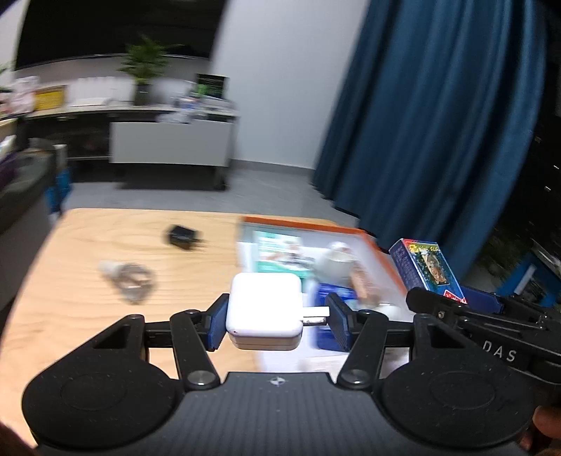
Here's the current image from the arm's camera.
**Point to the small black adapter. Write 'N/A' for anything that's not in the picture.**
(183, 237)

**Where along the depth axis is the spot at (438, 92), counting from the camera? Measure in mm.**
~965 millimeters.

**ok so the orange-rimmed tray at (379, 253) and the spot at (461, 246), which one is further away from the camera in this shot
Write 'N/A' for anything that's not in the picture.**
The spot at (461, 246).

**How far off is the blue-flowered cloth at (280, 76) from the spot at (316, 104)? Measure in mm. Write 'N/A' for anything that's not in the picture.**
N/A

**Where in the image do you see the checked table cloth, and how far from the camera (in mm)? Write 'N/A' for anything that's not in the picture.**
N/A

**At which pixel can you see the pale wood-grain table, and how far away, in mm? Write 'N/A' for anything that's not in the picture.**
(88, 253), 322 millimeters

